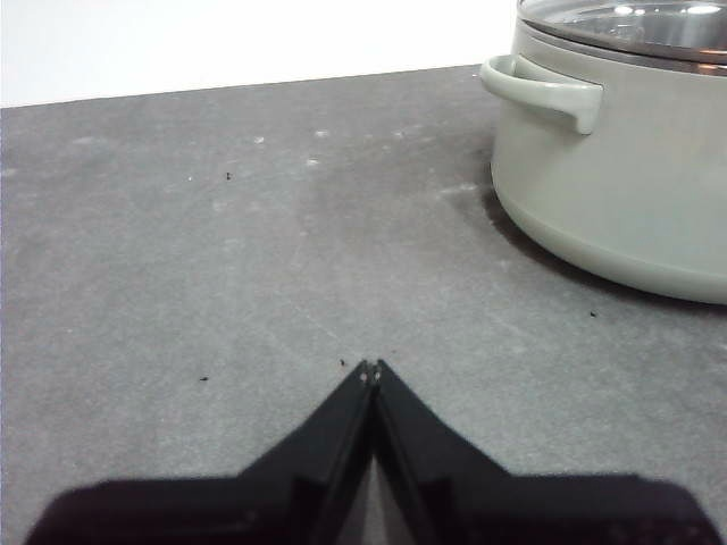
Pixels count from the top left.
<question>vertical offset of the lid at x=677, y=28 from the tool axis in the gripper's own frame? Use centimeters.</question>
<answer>up 10.8 cm</answer>
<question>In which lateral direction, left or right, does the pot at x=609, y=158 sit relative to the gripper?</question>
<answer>right</answer>
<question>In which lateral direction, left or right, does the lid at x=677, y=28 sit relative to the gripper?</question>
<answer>right</answer>
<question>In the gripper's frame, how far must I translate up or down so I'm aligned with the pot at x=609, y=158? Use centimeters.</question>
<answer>up 3.4 cm</answer>
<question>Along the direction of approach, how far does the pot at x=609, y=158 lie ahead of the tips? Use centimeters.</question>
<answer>around 15.2 cm</answer>
